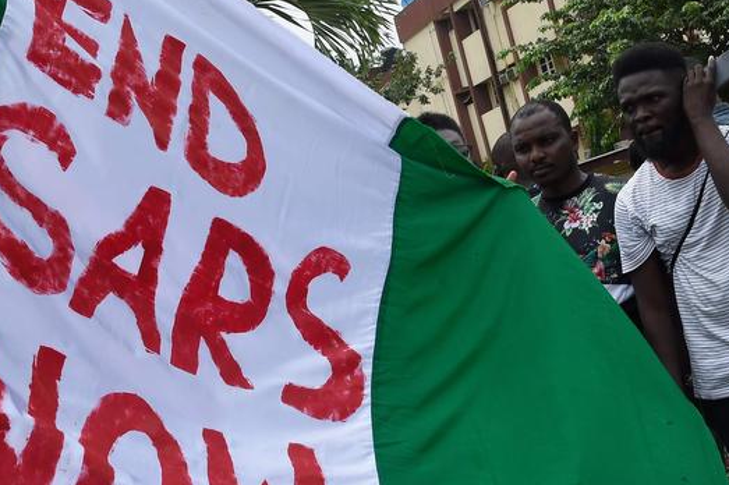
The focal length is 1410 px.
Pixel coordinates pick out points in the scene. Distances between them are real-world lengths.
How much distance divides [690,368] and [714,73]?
84 cm

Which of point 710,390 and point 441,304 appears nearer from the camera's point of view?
point 441,304

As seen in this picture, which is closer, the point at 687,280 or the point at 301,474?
the point at 301,474

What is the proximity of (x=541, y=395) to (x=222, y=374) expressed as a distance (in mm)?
709

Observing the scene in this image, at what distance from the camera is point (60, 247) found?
110 inches

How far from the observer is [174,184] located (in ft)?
9.64

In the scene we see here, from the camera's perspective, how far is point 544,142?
182 inches

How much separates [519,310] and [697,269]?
903mm

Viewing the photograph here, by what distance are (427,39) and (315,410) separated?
44726mm

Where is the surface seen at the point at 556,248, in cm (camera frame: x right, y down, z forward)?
(44, 1, 322)

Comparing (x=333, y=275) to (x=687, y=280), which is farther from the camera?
(x=687, y=280)

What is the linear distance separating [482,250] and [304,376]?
22.3 inches

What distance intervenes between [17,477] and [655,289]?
2.08m

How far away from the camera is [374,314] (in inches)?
125

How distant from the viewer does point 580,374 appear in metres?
3.07

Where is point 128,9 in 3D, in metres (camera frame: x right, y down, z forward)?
(-0.49, -0.48, 2.99)

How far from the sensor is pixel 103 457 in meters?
2.66

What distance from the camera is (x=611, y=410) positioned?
3.03m

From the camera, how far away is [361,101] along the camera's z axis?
3.23 meters

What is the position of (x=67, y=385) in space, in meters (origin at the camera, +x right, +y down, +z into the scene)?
(-0.56, 0.27, 2.69)

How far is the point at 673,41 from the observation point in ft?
74.7
